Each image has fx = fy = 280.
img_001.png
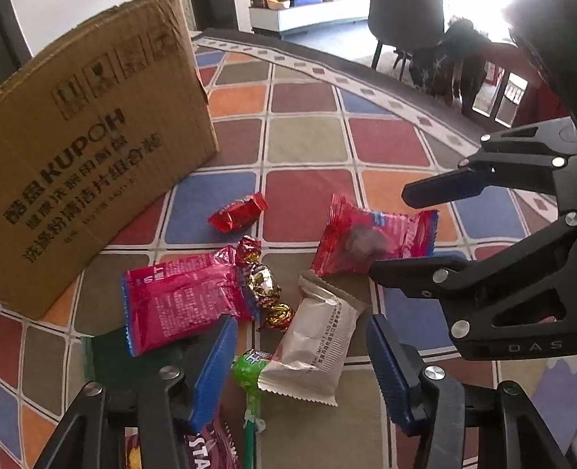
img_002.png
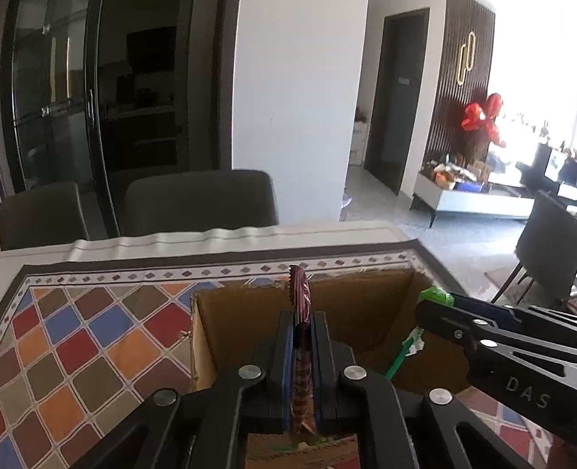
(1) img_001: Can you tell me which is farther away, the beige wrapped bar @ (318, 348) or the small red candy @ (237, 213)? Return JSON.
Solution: {"result": "small red candy"}
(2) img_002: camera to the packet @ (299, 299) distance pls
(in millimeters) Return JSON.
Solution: {"result_mm": 122}
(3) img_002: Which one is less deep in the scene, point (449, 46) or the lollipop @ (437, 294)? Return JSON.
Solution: {"result": "lollipop @ (437, 294)"}
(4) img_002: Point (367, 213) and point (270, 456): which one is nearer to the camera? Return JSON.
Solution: {"result": "point (270, 456)"}
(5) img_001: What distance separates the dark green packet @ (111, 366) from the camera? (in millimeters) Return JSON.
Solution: {"result_mm": 135}
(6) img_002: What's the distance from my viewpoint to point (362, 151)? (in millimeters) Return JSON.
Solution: {"result_mm": 3474}
